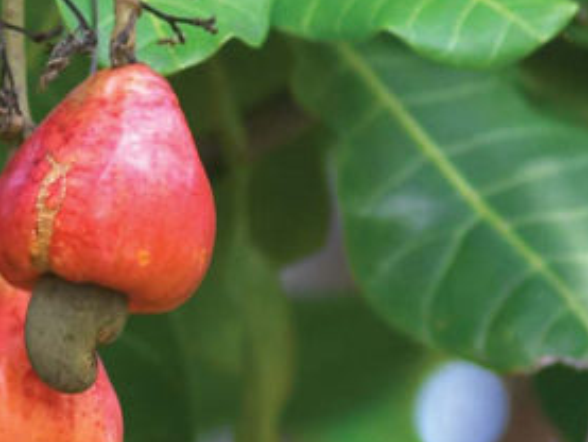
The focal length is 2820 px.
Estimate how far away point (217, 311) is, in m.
1.065
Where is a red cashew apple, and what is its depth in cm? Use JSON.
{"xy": [102, 219], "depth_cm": 65.6}
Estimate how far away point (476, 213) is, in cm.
94.1
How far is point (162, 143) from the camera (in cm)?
66.6
